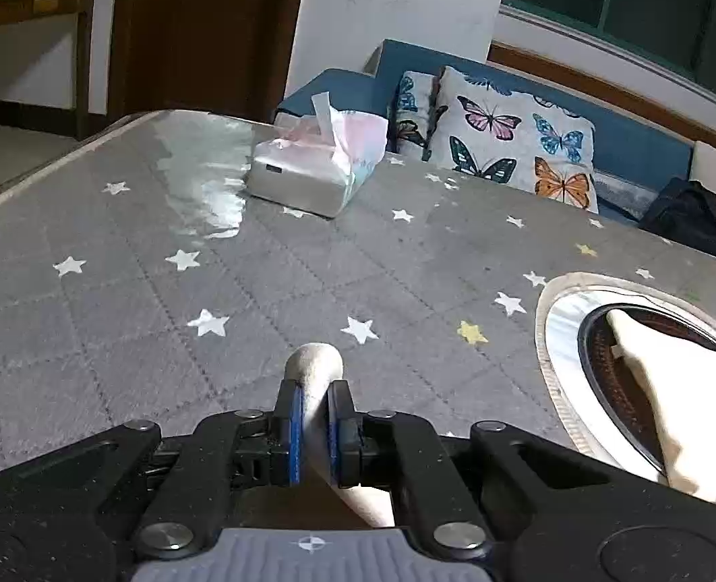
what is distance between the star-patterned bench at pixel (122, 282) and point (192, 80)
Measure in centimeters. 215.2
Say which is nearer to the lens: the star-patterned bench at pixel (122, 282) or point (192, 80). star-patterned bench at pixel (122, 282)
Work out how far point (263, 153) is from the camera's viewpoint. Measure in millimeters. 397
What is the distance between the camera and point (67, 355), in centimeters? 22.3
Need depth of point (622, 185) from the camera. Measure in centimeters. 172.4
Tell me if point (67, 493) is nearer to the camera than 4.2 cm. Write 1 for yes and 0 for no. 0
